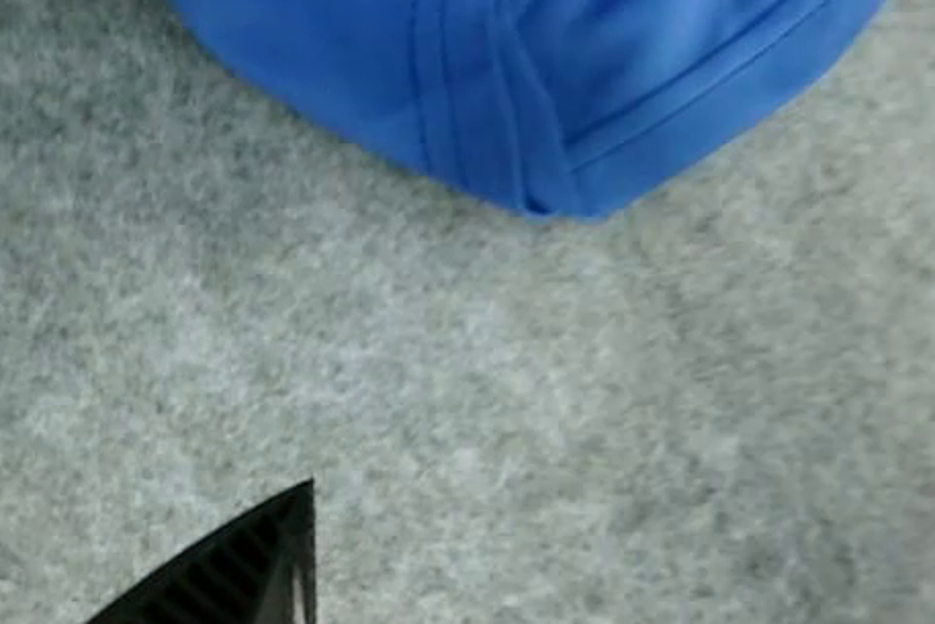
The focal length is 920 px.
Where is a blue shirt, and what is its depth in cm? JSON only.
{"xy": [528, 5], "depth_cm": 17.9}
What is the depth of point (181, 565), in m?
0.109
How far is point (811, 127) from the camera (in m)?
0.195
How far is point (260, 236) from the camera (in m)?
0.171
